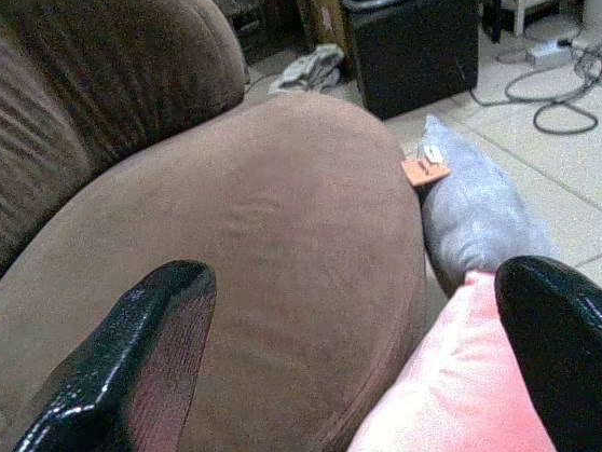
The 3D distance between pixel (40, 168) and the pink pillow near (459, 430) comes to 0.637 m.
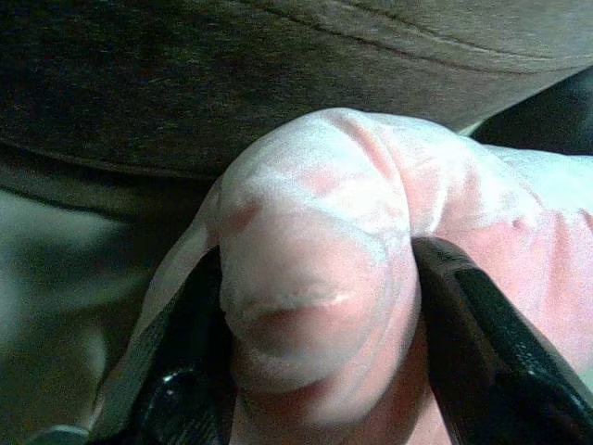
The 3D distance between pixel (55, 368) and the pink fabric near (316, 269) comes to 0.364 m.
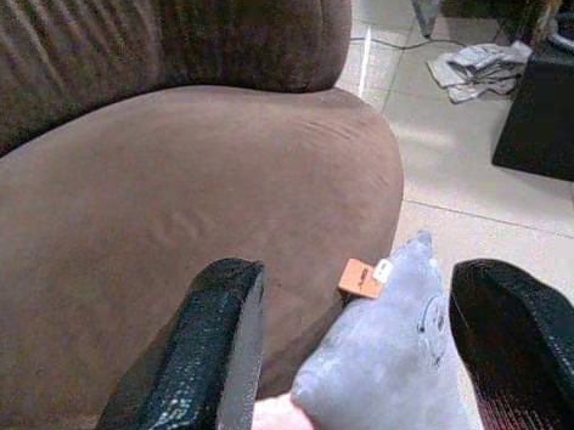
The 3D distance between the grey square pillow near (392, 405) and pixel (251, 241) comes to 0.234 m.
